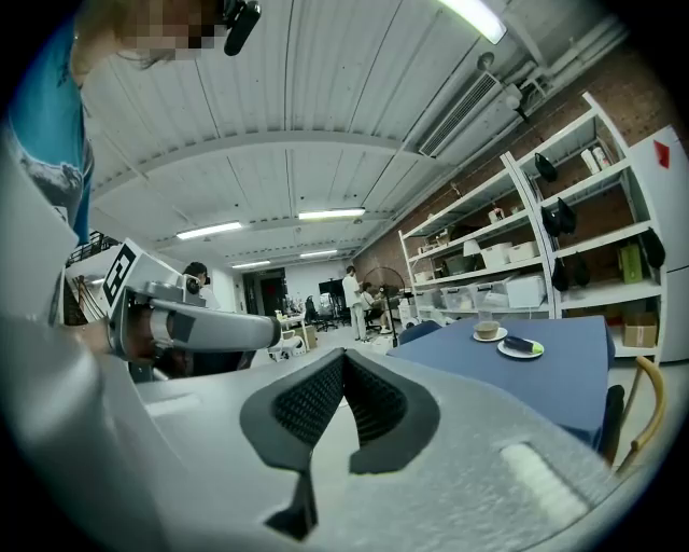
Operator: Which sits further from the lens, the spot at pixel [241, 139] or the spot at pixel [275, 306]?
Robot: The more distant is the spot at pixel [275, 306].
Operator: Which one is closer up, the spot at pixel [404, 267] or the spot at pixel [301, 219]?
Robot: It's the spot at pixel [301, 219].
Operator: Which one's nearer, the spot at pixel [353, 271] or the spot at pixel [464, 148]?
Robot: The spot at pixel [464, 148] sits closer.
